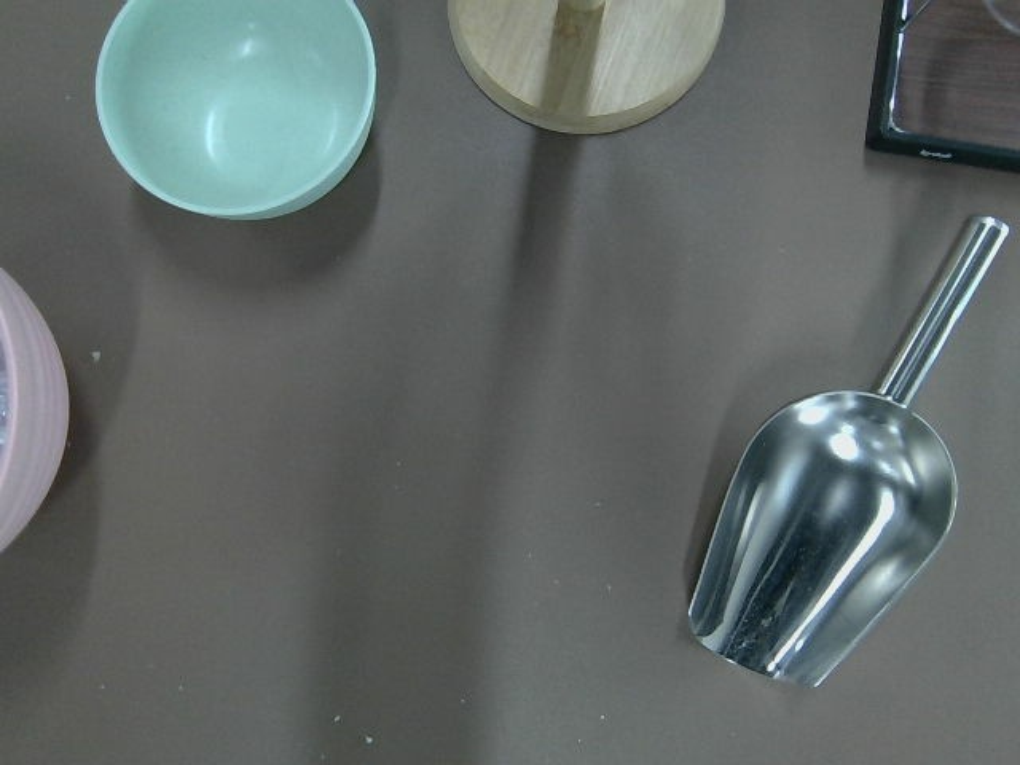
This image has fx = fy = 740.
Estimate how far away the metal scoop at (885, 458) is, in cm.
34.8
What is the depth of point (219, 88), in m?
0.398
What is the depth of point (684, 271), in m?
0.392
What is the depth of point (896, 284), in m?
0.388
